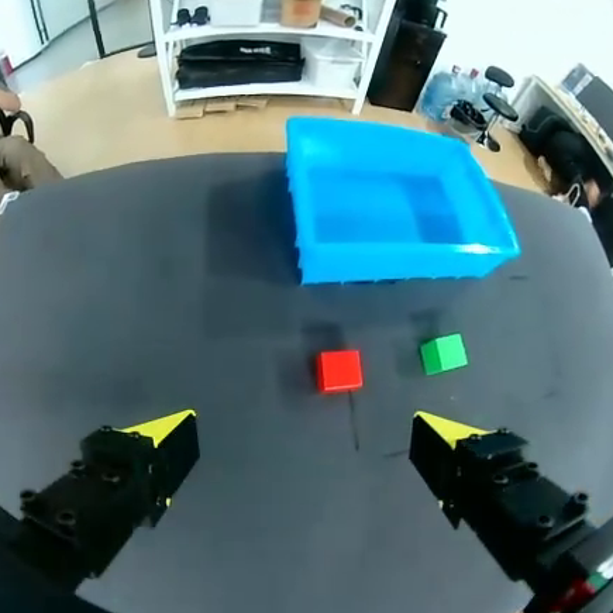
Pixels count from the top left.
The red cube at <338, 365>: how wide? Around 3.4 centimeters across.
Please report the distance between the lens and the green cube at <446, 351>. I'd say 23.6 centimeters.
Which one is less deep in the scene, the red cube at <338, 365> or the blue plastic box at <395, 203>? The red cube, it seems.
